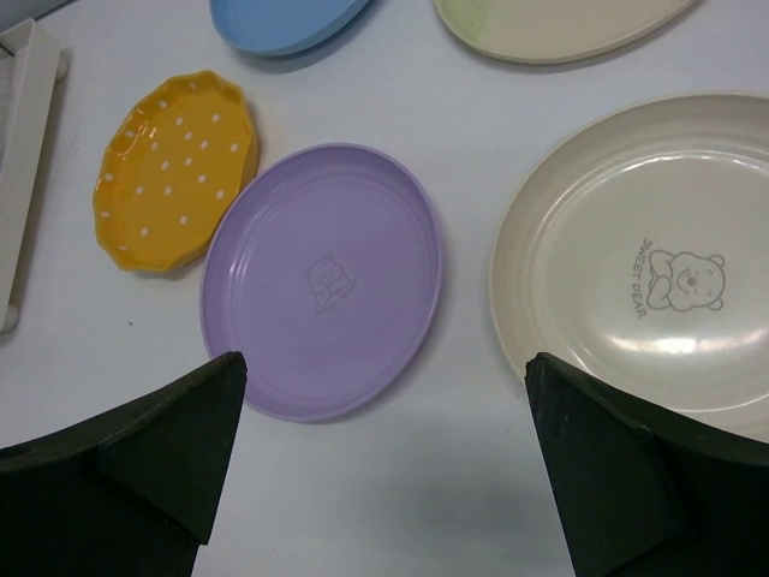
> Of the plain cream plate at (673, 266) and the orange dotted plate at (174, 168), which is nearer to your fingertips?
The plain cream plate.
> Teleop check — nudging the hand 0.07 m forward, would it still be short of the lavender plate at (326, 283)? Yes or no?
Yes.
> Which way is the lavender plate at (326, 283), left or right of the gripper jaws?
Left.
